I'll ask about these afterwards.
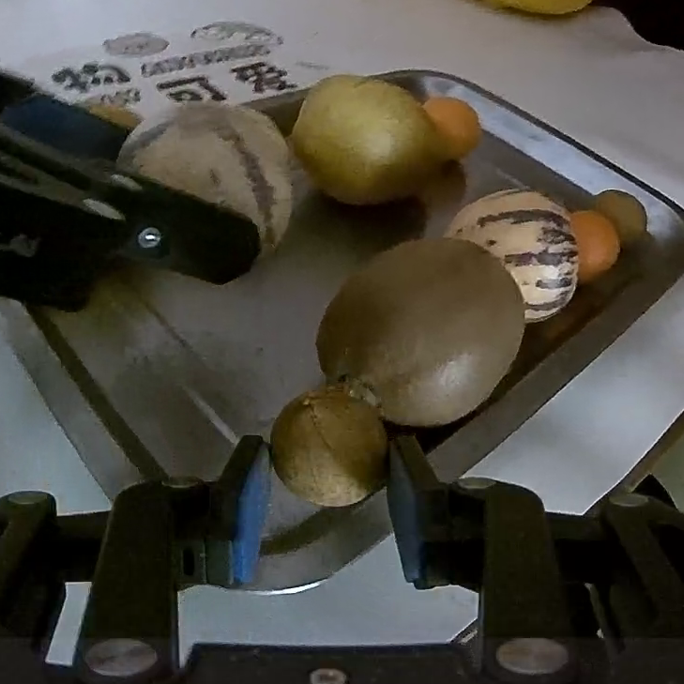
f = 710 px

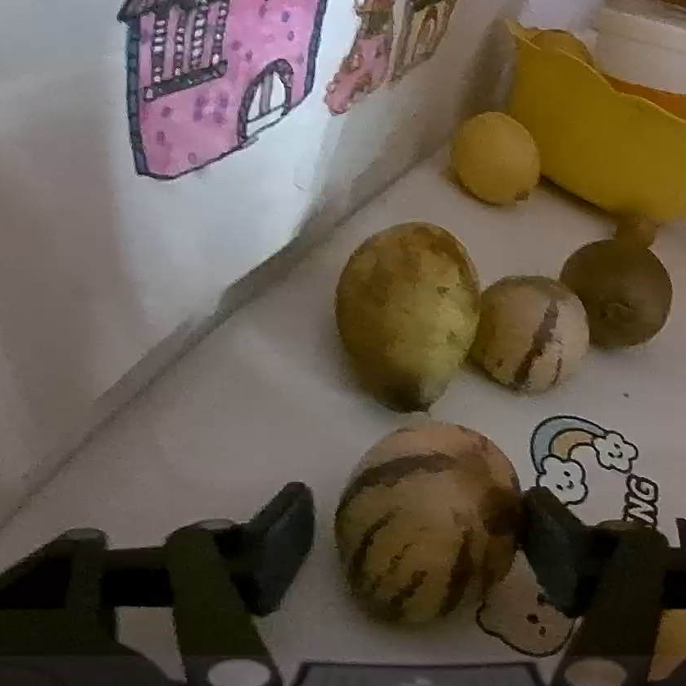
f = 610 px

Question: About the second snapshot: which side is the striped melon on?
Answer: Right

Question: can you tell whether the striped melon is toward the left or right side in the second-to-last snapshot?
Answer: Left

